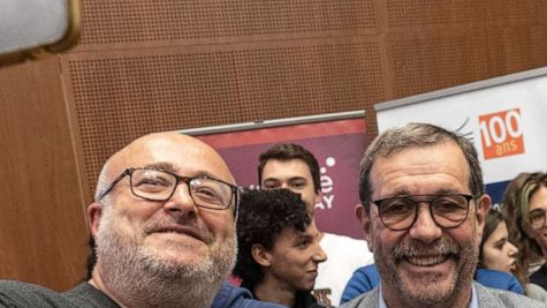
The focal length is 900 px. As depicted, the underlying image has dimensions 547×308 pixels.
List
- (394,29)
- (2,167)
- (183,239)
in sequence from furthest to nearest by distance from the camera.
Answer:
(394,29), (2,167), (183,239)

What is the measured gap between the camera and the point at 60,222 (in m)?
5.60

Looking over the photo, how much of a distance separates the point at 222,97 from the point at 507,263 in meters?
2.74

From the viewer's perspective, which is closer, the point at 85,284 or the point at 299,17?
the point at 85,284

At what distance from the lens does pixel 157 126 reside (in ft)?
19.7

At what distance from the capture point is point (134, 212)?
1900mm

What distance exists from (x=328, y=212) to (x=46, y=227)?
1.73 m

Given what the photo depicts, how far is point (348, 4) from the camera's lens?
6.60 m

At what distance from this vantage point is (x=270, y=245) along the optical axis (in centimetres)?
334

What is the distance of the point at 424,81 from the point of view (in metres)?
6.76

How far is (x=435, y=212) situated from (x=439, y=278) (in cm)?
15

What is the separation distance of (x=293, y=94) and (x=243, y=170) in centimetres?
96

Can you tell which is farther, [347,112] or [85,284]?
[347,112]

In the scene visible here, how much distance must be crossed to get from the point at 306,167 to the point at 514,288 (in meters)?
1.56

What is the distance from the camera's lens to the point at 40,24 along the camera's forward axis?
33.2 inches

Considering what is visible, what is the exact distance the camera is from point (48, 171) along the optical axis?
563cm

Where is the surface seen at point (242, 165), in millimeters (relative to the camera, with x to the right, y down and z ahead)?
(-191, 74, 5675)

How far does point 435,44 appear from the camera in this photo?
6.79 metres

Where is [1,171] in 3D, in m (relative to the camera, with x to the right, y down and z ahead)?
(-1.60, 0.11, 5.52)

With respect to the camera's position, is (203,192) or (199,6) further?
(199,6)

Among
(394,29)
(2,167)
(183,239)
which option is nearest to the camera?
(183,239)

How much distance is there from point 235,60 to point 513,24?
2.28 metres

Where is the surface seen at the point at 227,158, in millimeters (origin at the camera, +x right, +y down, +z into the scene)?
(-282, 31, 5647)
